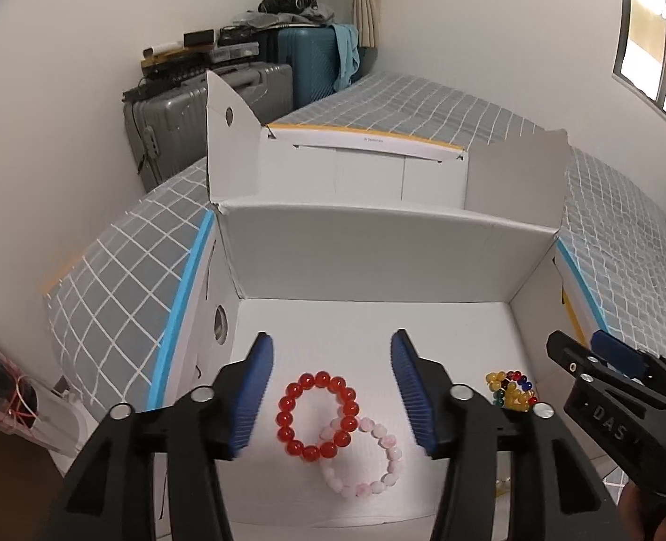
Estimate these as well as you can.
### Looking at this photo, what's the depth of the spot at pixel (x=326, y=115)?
The depth is 70.1 cm.

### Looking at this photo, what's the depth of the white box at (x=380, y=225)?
The depth is 22.5 cm.

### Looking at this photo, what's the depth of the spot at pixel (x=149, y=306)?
The depth is 26.5 cm.

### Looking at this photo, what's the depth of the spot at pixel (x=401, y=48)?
The depth is 89.4 cm.

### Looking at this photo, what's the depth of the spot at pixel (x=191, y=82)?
The depth is 51.5 cm.

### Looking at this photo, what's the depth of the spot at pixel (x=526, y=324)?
The depth is 27.7 cm.

